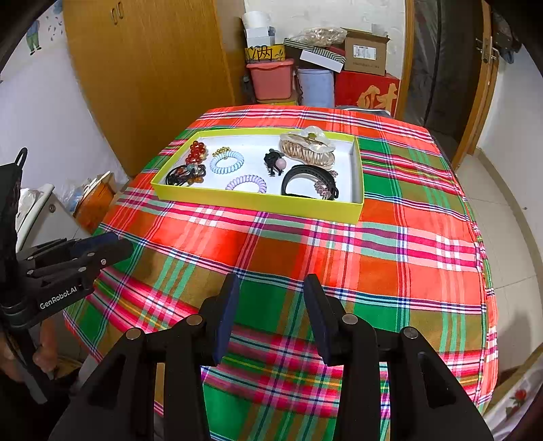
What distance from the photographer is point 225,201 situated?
9.64 inches

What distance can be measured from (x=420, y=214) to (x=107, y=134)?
135.0cm

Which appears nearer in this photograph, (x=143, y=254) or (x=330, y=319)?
(x=330, y=319)

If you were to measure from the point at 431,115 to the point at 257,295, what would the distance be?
200.7 cm

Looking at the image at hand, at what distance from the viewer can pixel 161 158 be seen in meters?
0.36

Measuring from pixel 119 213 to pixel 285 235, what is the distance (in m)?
0.27

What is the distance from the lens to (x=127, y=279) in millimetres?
206

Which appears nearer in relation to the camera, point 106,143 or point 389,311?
point 389,311

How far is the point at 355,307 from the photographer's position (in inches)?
6.59

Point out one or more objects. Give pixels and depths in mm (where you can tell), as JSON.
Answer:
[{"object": "black band", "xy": [309, 183]}, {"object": "blue coil hair tie", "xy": [226, 162]}, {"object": "small black clip", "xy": [272, 160], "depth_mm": 272}, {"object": "red bead bracelet", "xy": [196, 152]}, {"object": "purple coil tie", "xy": [247, 183]}, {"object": "yellow tray", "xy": [258, 202], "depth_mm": 232}]

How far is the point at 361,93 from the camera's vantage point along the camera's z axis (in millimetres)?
902

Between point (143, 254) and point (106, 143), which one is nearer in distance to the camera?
point (143, 254)

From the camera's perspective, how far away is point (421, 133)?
334mm

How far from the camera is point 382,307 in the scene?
0.532 ft

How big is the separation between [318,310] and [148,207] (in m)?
0.29

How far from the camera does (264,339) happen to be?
160 mm

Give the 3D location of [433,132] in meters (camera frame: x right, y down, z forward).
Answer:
(1.472, -0.862, 1.297)

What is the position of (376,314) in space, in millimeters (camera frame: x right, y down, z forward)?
(96, 78, 160)
